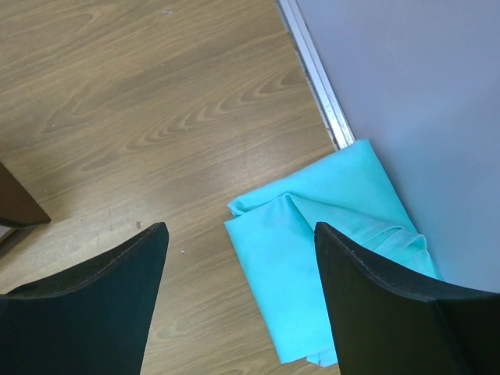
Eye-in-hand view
jaw tips to the teal cloth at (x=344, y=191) forward along the approach axis: 5 inches.
lateral correction for the teal cloth: Right: 4 inches.
